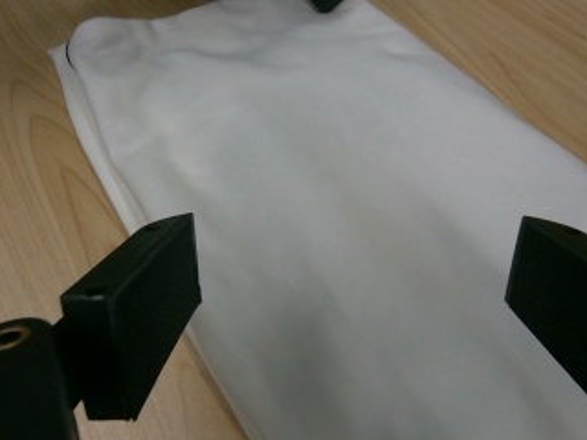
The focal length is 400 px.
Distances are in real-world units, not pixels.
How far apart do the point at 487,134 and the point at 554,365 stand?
0.357 feet

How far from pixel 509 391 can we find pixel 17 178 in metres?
0.225

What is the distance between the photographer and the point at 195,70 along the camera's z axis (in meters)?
0.214

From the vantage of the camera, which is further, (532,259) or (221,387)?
(221,387)

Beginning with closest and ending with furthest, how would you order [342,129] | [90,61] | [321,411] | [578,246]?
[578,246]
[321,411]
[342,129]
[90,61]

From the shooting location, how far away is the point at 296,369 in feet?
0.477

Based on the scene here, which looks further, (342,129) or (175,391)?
(342,129)

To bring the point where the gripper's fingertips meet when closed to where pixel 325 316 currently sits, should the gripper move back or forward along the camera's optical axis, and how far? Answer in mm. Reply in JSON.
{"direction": "forward", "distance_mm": 42}

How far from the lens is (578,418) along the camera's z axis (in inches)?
5.36

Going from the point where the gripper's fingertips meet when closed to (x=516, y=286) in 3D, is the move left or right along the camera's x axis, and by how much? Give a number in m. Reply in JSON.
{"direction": "right", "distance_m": 0.039}

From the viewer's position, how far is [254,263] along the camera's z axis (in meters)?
0.164

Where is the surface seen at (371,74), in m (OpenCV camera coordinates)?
(0.042, -0.079, 0.212)

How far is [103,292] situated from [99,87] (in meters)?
0.178

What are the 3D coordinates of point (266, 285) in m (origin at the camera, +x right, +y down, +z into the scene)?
(-0.010, 0.026, 0.160)

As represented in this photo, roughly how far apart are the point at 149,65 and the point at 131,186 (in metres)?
0.075

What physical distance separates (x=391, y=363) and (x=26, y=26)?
0.266m

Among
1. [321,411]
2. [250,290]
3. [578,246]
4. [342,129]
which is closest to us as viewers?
[578,246]

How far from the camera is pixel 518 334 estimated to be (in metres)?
0.149

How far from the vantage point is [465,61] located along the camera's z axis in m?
0.220

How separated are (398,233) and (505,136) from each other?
0.261ft

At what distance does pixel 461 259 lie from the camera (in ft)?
0.536

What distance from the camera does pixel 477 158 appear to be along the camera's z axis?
0.186m

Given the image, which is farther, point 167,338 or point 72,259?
point 72,259

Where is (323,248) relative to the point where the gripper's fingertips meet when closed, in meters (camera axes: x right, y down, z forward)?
(-0.002, 0.005, 0.055)

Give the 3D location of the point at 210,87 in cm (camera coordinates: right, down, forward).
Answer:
(-4.3, -6.9, 20.8)

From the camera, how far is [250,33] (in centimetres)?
22.7

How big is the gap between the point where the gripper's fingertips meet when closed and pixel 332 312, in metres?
0.052
